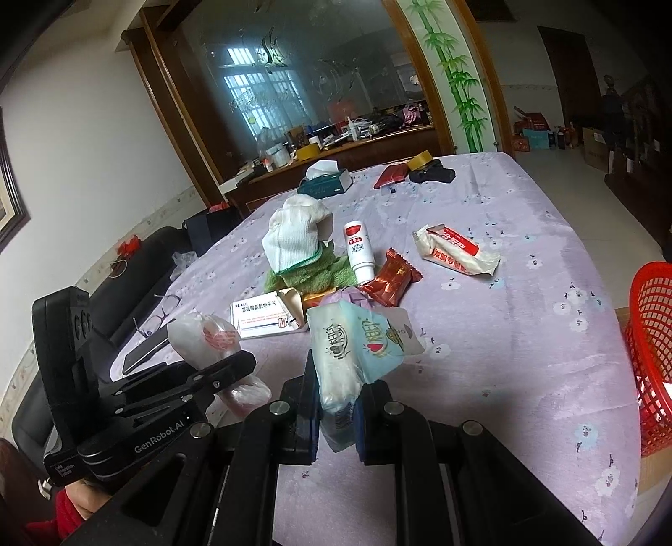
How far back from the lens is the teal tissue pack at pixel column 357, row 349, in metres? 0.101
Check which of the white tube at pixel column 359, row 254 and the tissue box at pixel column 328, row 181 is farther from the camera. tissue box
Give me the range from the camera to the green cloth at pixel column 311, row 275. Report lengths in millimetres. 287
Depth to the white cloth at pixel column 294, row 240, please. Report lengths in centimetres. 26.3
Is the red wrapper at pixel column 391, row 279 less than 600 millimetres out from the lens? yes
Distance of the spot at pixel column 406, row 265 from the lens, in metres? 0.287
